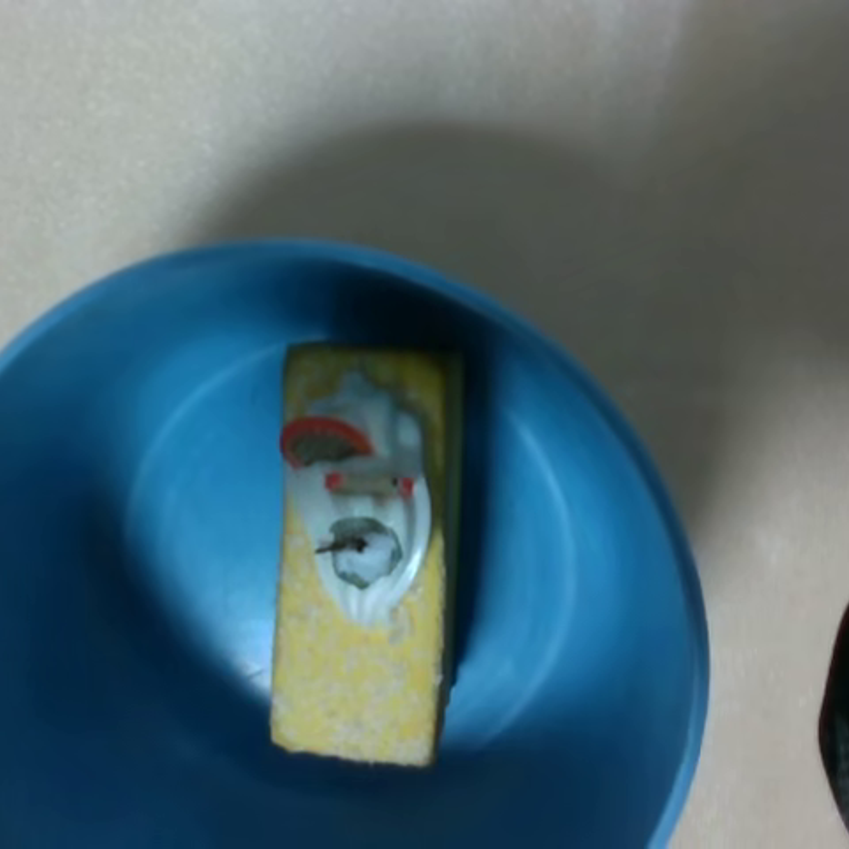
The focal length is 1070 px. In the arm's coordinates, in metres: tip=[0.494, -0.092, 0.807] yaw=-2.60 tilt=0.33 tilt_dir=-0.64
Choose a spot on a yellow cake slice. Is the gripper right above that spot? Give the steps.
Yellow cake slice: pixel (367, 558)
Where the gripper would land: (395, 608)
Error right in the image: about -0.004 m
Error up in the image: about 0.007 m
Image right, in the arm's axes = (cos(yaw), sin(yaw)) = (cos(-2.60), sin(-2.60)) = (-0.857, -0.516)
Image up, in the arm's axes = (-sin(yaw), cos(yaw)) = (0.516, -0.857)
Move = error right * image right + error up * image up = -0.004 * (-0.857, -0.516) + 0.007 * (0.516, -0.857) = (0.007, -0.004) m
Goal = tip + move = (0.494, -0.092) + (0.007, -0.004) = (0.501, -0.096) m
Distance to move = sqrt(0.007^2 + (-0.004)^2) = 0.008 m
Lined up (within 0.02 m)? 0.008 < 0.02, so yes
